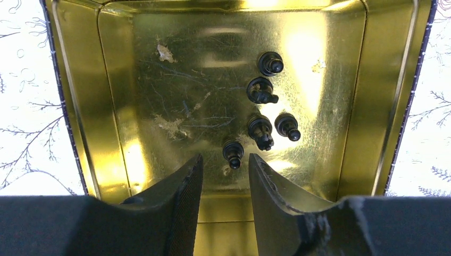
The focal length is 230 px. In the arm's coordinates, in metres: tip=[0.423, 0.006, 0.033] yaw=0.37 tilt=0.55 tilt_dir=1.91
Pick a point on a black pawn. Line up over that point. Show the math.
Black pawn: pixel (233, 153)
Spot straight below the gripper: (226, 146)
Error right in the image ≈ 0.005 m
Error up in the image ≈ -0.004 m
Image right, in the arm's axes = (cos(yaw), sin(yaw)) = (cos(0.37), sin(0.37)) = (0.932, 0.362)
Image up, in the arm's axes = (-sin(yaw), cos(yaw)) = (-0.362, 0.932)
Move = error right × image right + error up × image up = 0.005 × (0.932, 0.362) + (-0.004) × (-0.362, 0.932) = (0.006, -0.002) m
Target = tip + move = (0.423, 0.006) + (0.006, -0.002) = (0.429, 0.004) m
Length of the move = √(0.006² + (-0.002)²) = 0.006 m
Lined up to begin with (within 0.02 m)? 0.006 < 0.02, so yes
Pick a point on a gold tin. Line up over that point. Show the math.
Gold tin: pixel (159, 80)
Spot straight below the gripper: (226, 146)
Error right in the image ≈ -0.045 m
Error up in the image ≈ 0.048 m
Image right, in the arm's axes = (cos(yaw), sin(yaw)) = (cos(0.37), sin(0.37)) = (0.932, 0.362)
Image up, in the arm's axes = (-sin(yaw), cos(yaw)) = (-0.362, 0.932)
Move = error right × image right + error up × image up = -0.045 × (0.932, 0.362) + 0.048 × (-0.362, 0.932) = (-0.059, 0.028) m
Target = tip + move = (0.423, 0.006) + (-0.059, 0.028) = (0.364, 0.034) m
Length of the move = √((-0.059)² + 0.028²) = 0.065 m
Lined up to begin with (within 0.02 m)? 0.065 ≥ 0.02, so no
